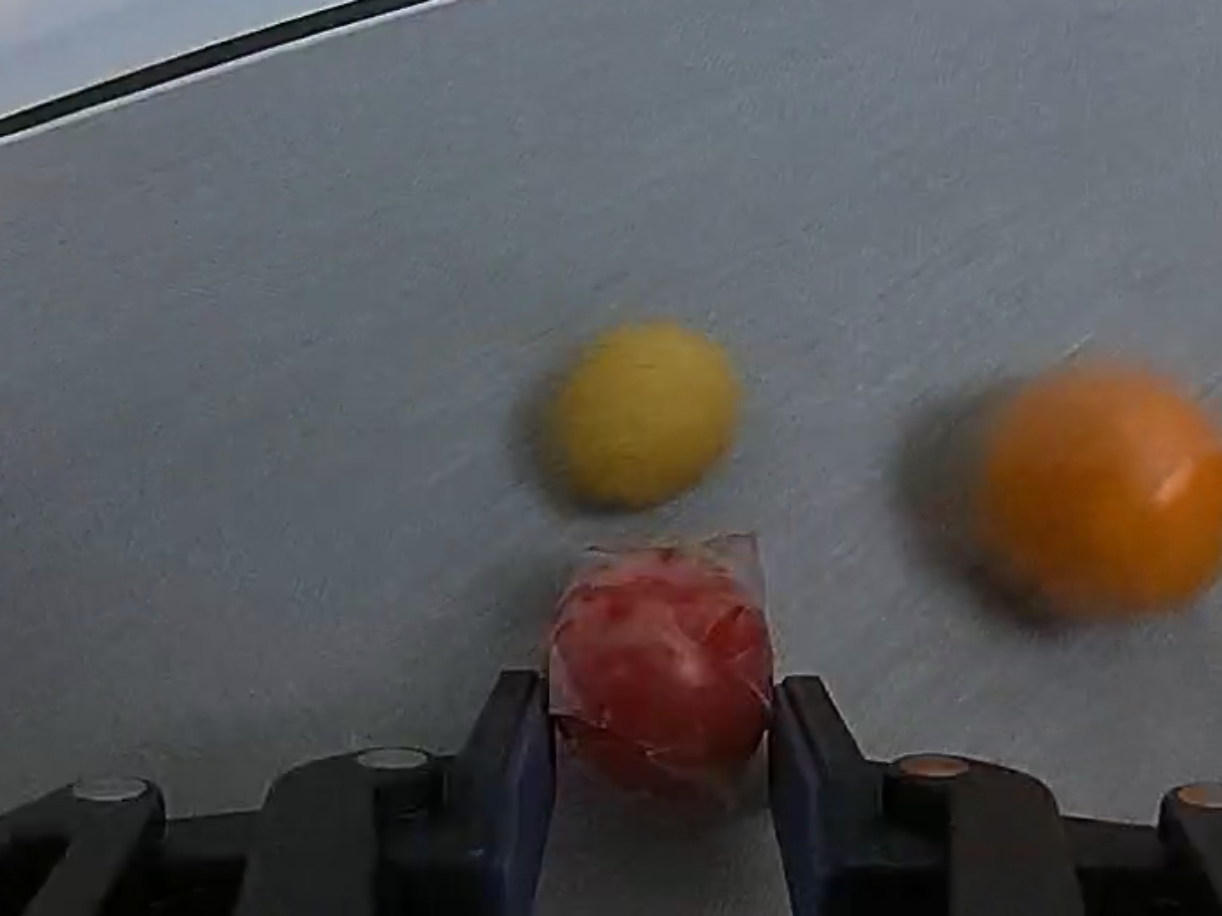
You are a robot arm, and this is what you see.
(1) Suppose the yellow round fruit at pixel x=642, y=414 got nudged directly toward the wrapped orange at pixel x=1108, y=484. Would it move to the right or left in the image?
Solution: Right.
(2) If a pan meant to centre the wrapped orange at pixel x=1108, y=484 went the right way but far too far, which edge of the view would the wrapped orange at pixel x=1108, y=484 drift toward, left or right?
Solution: Left.
